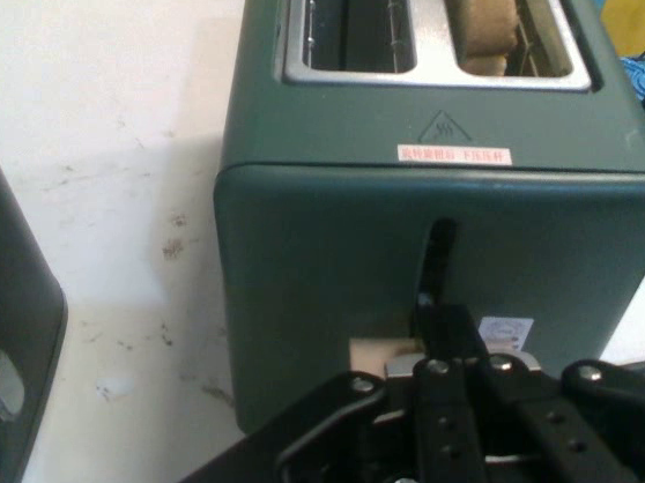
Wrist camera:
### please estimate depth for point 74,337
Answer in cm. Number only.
32.5

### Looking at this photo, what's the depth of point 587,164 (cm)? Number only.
18.5

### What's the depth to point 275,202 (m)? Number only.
0.181

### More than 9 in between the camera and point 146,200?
yes

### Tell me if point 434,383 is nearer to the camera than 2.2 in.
no

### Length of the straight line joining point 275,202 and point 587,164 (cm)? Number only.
8.2

